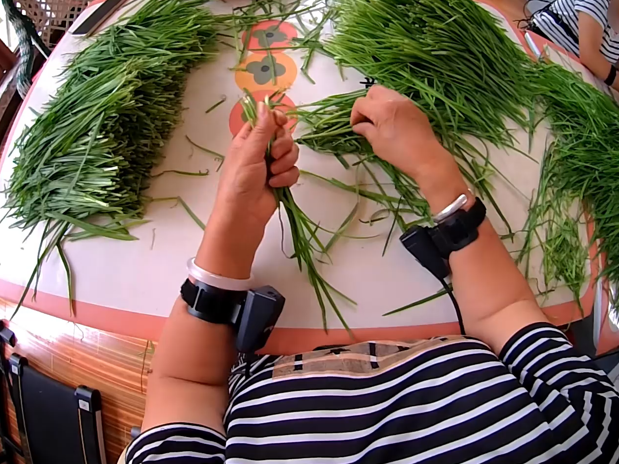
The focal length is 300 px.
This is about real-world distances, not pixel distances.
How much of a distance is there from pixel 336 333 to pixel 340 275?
69 millimetres

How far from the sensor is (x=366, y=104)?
33.1 centimetres

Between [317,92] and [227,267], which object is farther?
[317,92]

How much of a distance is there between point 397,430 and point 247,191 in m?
0.244

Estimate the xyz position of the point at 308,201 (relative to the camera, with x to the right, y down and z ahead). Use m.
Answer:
(-0.001, -0.037, 0.371)

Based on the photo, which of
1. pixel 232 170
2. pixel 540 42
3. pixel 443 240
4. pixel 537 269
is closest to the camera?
pixel 232 170

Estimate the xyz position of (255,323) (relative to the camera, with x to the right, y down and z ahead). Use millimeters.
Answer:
(-51, 88, 277)

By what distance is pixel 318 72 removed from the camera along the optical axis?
1.371 ft

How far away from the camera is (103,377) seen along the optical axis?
2.953 ft

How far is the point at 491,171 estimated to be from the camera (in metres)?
0.394

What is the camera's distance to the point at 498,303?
0.274 metres

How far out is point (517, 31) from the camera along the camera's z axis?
781mm

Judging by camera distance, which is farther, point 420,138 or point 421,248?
point 421,248

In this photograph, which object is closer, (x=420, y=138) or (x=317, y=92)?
(x=420, y=138)

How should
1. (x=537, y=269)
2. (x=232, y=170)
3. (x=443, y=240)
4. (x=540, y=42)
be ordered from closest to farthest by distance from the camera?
(x=232, y=170), (x=443, y=240), (x=537, y=269), (x=540, y=42)

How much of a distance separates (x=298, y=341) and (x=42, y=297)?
390 millimetres

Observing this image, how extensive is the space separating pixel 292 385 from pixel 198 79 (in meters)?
0.440

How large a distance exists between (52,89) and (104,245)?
420mm

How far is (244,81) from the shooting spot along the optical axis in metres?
0.408

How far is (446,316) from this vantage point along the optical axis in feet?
1.123

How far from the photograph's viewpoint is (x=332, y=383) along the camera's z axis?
0.236m

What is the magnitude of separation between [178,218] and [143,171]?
0.083 metres

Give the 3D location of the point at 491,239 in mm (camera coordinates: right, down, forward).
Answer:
(198, 10, 285)
